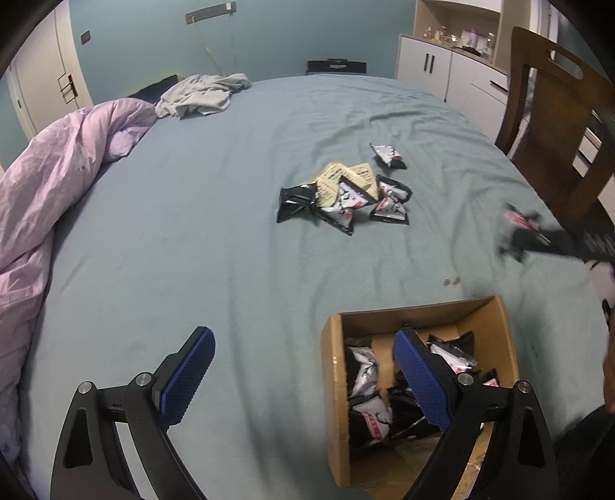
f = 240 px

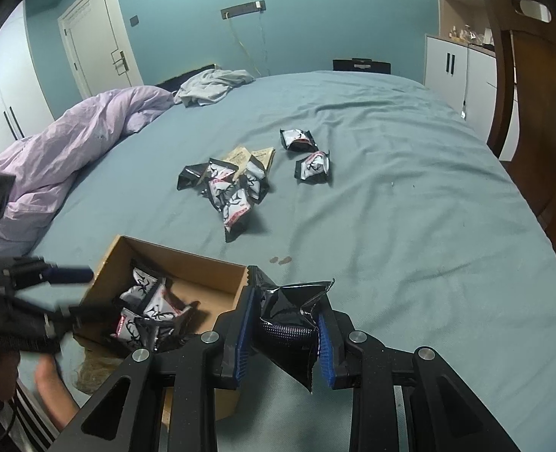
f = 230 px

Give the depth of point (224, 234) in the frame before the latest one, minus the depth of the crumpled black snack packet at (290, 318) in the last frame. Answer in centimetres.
19.0
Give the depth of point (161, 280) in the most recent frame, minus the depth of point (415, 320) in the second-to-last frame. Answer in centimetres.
3.4
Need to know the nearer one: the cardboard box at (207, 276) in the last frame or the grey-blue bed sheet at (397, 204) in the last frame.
cardboard box
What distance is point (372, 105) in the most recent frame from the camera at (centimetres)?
50.5
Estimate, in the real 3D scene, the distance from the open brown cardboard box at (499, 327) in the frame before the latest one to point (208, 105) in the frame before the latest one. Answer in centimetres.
75.9
